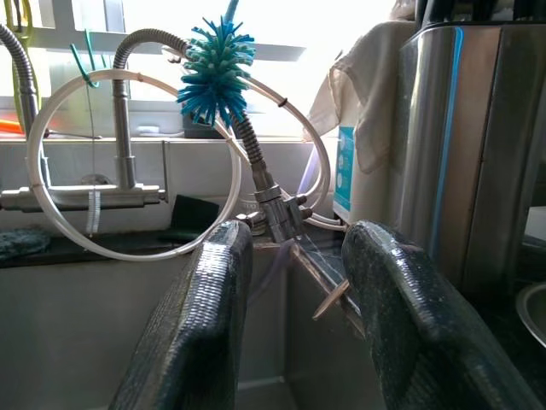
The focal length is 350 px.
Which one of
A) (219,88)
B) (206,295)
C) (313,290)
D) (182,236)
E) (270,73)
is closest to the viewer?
(206,295)

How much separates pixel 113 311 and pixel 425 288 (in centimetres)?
45.7

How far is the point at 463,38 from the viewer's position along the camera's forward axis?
10.34 inches

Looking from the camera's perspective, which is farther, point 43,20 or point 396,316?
point 43,20

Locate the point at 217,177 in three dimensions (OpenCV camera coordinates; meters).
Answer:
(-0.083, -0.039, 0.478)

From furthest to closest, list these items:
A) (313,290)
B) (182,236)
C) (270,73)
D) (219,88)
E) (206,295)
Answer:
(270,73) → (182,236) → (313,290) → (219,88) → (206,295)

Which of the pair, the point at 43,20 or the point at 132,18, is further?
the point at 132,18

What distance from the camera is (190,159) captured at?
1.521 ft

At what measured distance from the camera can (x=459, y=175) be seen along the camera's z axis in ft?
0.925

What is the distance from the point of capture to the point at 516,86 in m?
0.265

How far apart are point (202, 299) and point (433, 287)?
0.144 ft

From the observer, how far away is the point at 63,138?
0.449 meters

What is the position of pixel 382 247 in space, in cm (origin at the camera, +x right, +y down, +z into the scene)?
(2.5, 1.0, 7.9)

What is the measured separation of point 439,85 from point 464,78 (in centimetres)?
1.8

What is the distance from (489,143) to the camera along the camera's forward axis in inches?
10.78

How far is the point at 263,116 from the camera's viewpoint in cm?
51.0

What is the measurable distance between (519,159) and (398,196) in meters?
0.102

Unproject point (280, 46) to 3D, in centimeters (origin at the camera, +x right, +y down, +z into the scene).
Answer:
(0.7, -22.5, 47.9)

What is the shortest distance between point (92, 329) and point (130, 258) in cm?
12.4

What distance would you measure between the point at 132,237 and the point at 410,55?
389mm

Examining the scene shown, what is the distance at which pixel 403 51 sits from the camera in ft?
1.059

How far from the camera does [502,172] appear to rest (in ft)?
0.922

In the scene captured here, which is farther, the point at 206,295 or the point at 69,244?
the point at 69,244
